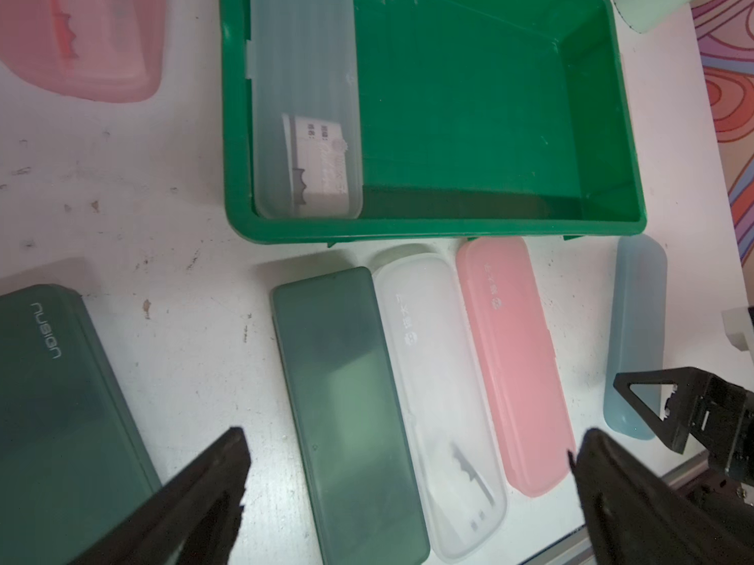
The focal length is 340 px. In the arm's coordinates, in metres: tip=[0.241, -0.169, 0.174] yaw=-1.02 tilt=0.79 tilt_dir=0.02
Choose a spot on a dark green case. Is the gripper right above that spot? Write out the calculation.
Dark green case: pixel (364, 494)
Where the gripper would land: (311, 380)
Error right in the image ≈ 0.037 m
Error up in the image ≈ -0.068 m
Image right, in the arm's axes = (cos(yaw), sin(yaw)) = (cos(-1.02), sin(-1.02)) = (0.523, -0.852)
Image up, in the arm's axes = (-sin(yaw), cos(yaw)) = (0.852, 0.523)
Move = error right × image right + error up × image up = 0.037 × (0.523, -0.852) + (-0.068) × (0.852, 0.523) = (-0.039, -0.067) m
Goal = tip + move = (0.241, -0.169) + (-0.039, -0.067) = (0.202, -0.236) m
Distance to move = √((-0.039)² + (-0.067)²) = 0.078 m
Lined up (within 0.02 m)? 0.078 ≥ 0.02, so no
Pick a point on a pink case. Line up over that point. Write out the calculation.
Pink case: pixel (513, 339)
Where the gripper would land: (311, 380)
Error right in the image ≈ 0.174 m
Error up in the image ≈ 0.020 m
Image right, in the arm's axes = (cos(yaw), sin(yaw)) = (cos(-1.02), sin(-1.02)) = (0.523, -0.852)
Image up, in the arm's axes = (-sin(yaw), cos(yaw)) = (0.852, 0.523)
Move = error right × image right + error up × image up = 0.174 × (0.523, -0.852) + 0.020 × (0.852, 0.523) = (0.108, -0.138) m
Goal = tip + move = (0.241, -0.169) + (0.108, -0.138) = (0.349, -0.307) m
Distance to move = √(0.108² + (-0.138)²) = 0.175 m
Lined up to begin with (within 0.02 m)? 0.175 ≥ 0.02, so no
